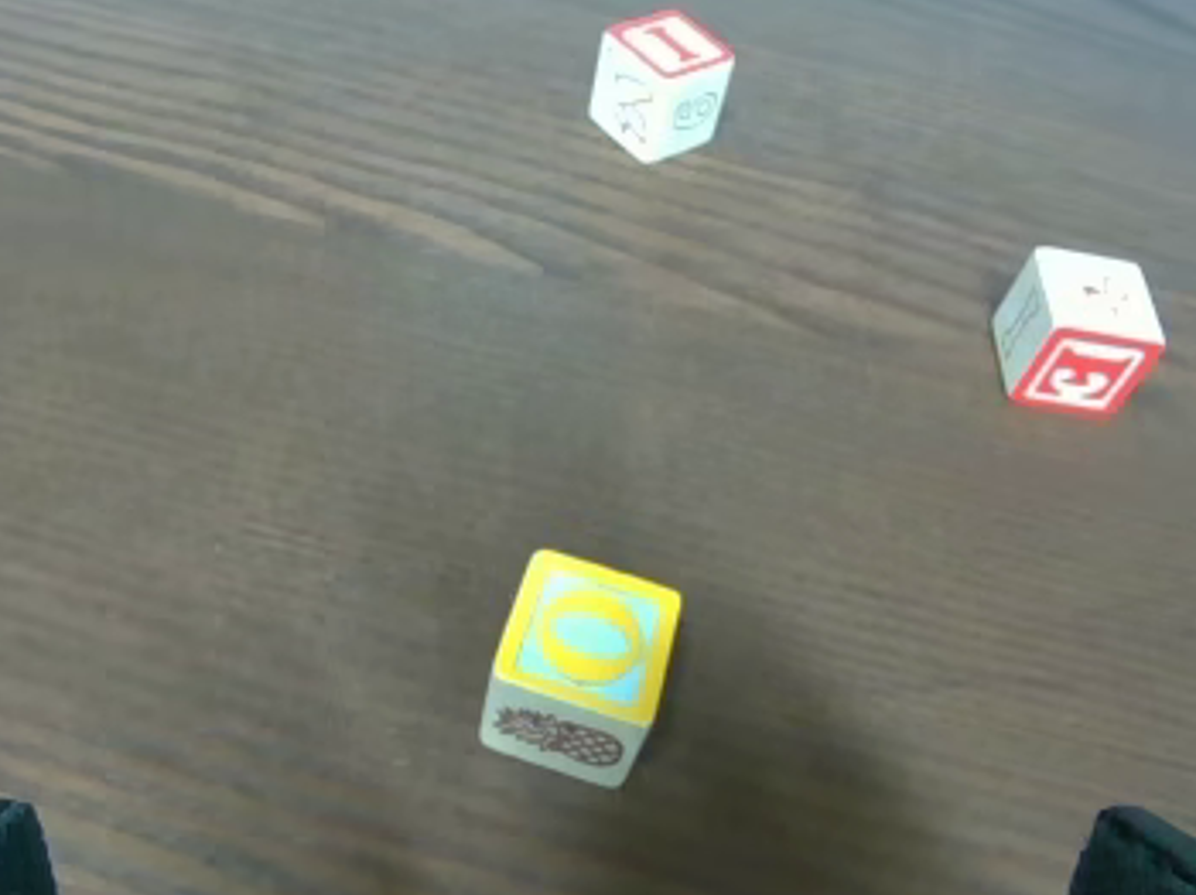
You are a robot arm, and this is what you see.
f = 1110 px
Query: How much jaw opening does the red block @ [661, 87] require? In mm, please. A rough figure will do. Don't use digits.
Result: Forty millimetres.
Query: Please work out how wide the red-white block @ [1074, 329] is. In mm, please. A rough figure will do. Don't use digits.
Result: Forty-five millimetres.
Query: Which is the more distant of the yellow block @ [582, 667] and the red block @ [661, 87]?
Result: The red block.
